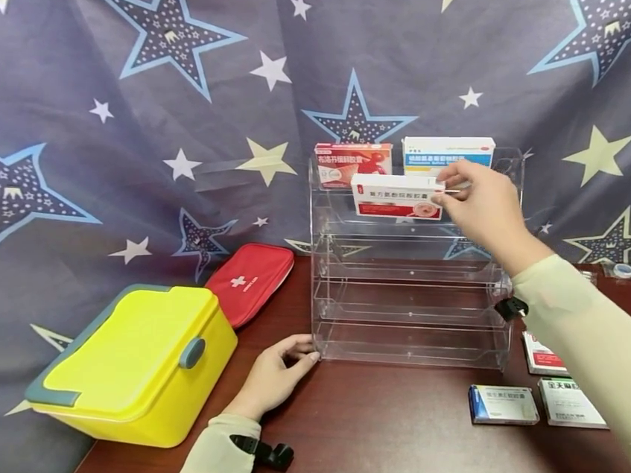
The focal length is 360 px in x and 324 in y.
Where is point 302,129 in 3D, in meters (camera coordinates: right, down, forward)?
(-0.020, -0.215, 0.676)

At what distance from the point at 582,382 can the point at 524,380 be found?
22.9cm

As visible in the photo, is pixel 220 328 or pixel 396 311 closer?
pixel 220 328

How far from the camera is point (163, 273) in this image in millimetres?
811

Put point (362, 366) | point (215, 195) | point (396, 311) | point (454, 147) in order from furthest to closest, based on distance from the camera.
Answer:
1. point (215, 195)
2. point (396, 311)
3. point (362, 366)
4. point (454, 147)

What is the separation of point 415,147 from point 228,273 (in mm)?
521

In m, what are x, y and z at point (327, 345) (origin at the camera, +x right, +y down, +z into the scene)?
(0.021, 0.209, 0.627)

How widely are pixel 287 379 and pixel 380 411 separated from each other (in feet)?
0.494

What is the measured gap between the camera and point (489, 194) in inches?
15.49

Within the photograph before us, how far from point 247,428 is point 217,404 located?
12.2cm

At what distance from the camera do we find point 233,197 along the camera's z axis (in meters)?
0.802

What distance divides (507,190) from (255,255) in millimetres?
581

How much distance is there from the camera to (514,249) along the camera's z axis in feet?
1.242

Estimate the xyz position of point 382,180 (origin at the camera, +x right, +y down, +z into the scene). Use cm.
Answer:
(9.4, -8.8, 49.7)

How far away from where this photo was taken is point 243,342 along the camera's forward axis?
0.701 metres

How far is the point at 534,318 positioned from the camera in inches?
14.01

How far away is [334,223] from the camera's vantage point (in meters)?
0.751

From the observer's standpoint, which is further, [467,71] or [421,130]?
[421,130]

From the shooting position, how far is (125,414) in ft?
1.567

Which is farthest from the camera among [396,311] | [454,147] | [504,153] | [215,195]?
[215,195]

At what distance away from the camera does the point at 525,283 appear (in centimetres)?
35.4

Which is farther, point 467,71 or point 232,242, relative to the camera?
point 232,242

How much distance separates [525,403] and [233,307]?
1.757ft
